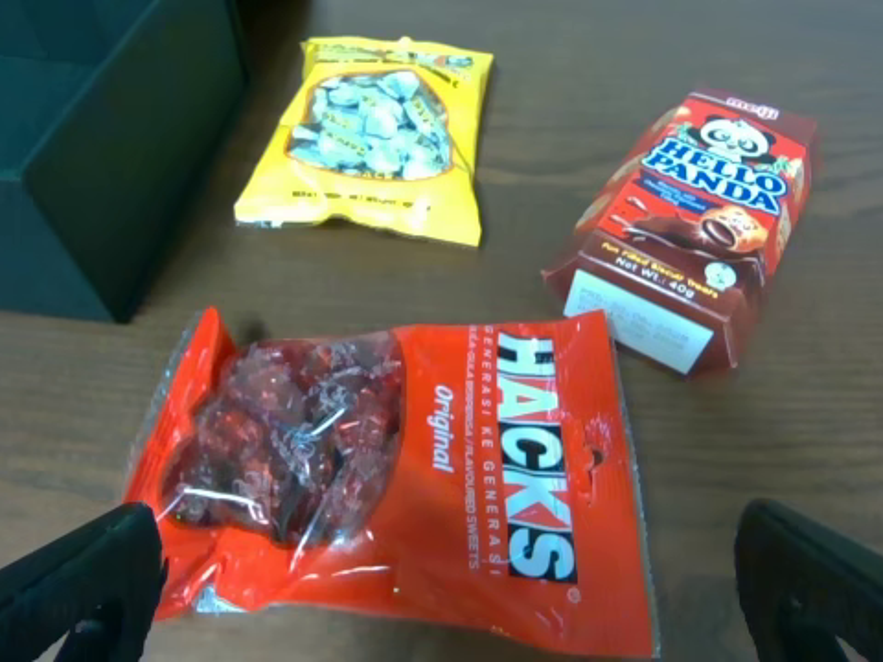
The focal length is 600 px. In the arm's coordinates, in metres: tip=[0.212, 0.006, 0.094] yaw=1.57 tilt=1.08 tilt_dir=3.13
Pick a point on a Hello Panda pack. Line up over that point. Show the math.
Hello Panda pack: at (692, 214)
Spot straight below the gripper: (432, 656)
Error right in the image ~ 0.100 m
Error up in the image ~ 0.151 m
Image right, in the arm's axes = (cos(yaw), sin(yaw)) = (cos(1.57), sin(1.57)) = (0.001, 1.000)
Image up, in the arm's axes = (-sin(yaw), cos(yaw)) = (-1.000, 0.001)
Move = error right * image right + error up * image up = 0.100 * (0.001, 1.000) + 0.151 * (-1.000, 0.001) = (-0.151, 0.100) m
New position = tip + move = (0.212, 0.006) + (-0.151, 0.100) = (0.061, 0.106) m
Length of the move = sqrt((-0.151)**2 + 0.100**2) = 0.181 m
Lined up to begin with (within 0.02 m)? 0.181 >= 0.02, so no
